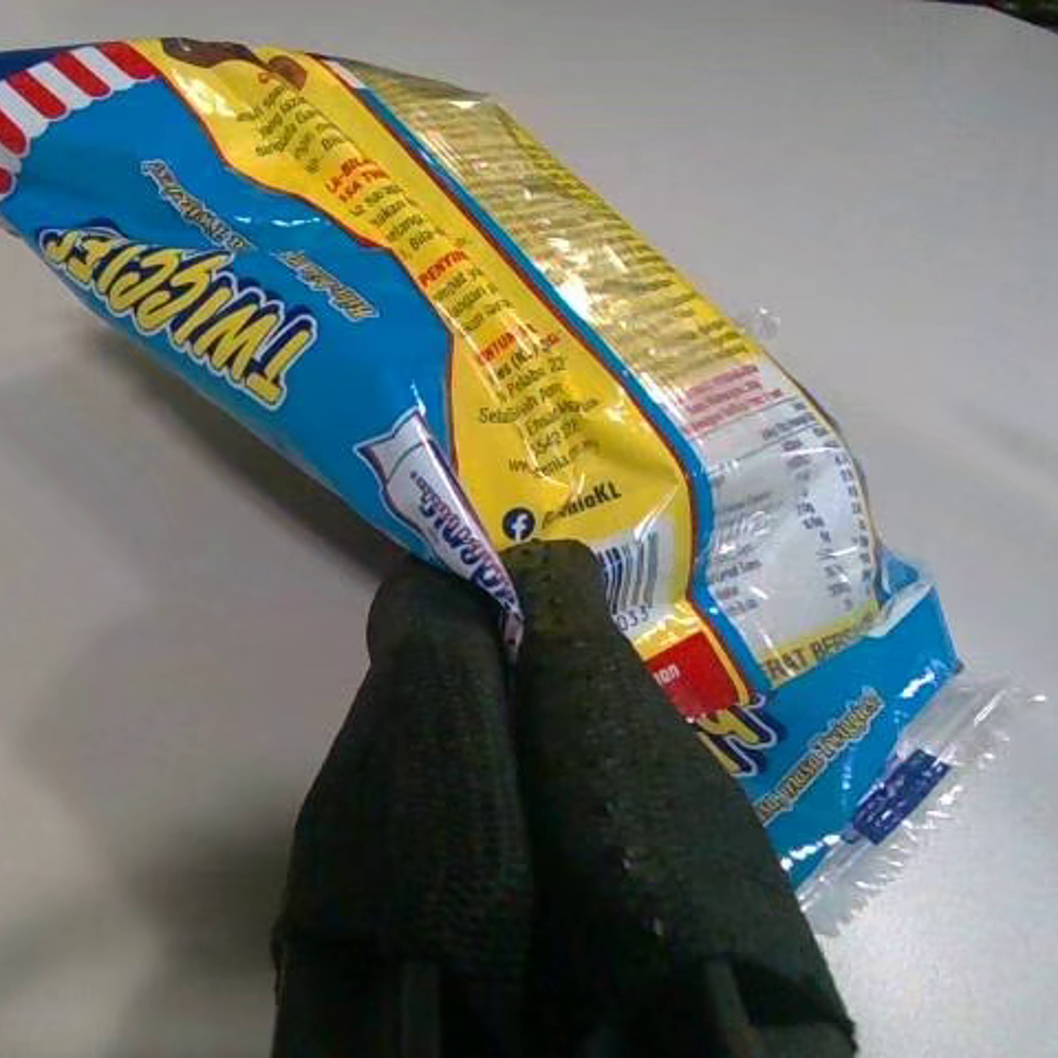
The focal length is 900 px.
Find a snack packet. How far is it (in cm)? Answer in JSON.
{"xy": [435, 378], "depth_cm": 10.2}
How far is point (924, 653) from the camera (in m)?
0.128
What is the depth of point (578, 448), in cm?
10.9
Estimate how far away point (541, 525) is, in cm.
10.3
